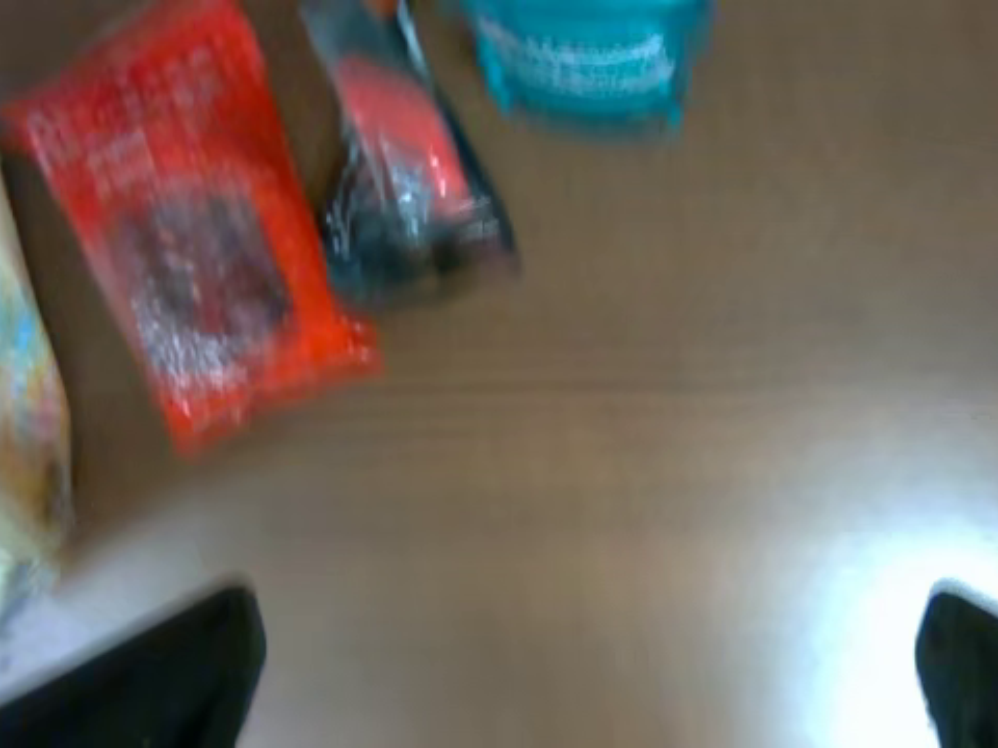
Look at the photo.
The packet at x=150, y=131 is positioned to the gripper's left.
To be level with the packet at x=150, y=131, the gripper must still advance 20 centimetres.
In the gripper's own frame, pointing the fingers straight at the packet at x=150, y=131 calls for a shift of 17 centimetres left and 5 centimetres up.
